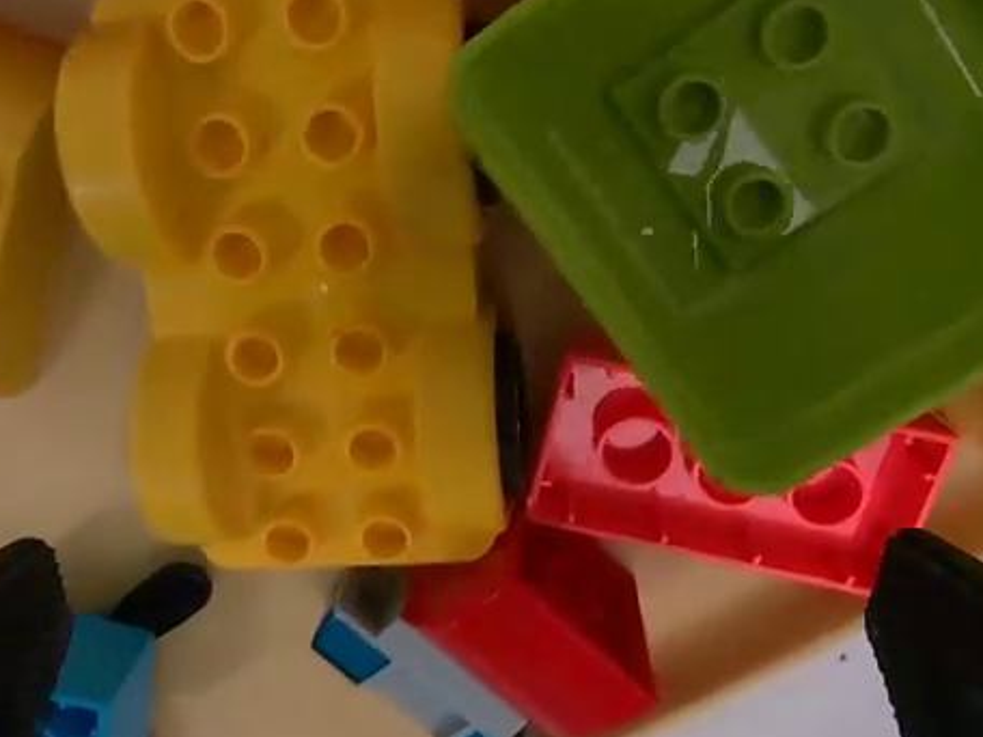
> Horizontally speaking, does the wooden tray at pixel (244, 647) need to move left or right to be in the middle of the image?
Right
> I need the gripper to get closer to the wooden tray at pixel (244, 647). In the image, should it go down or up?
Down
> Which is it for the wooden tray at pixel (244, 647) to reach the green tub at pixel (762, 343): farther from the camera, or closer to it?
Closer
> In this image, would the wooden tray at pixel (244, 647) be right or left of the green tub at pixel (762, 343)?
Left
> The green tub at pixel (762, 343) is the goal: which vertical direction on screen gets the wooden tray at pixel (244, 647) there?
Up
